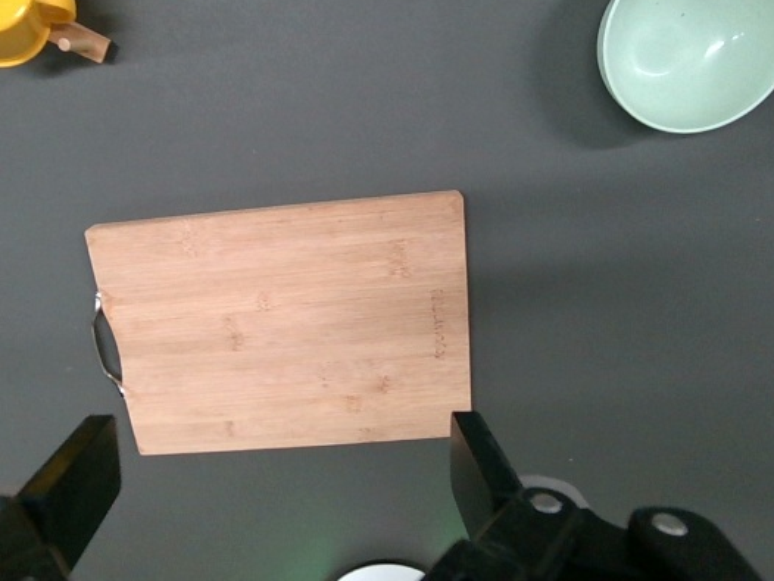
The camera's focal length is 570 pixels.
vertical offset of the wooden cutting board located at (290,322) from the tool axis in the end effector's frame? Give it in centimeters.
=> down by 5.0
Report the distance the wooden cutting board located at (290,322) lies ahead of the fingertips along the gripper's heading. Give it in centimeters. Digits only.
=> 35.3
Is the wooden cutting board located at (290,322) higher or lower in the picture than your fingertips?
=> Higher.
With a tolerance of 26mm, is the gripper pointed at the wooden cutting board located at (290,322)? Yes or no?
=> No.
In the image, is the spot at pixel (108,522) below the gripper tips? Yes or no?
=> Yes.
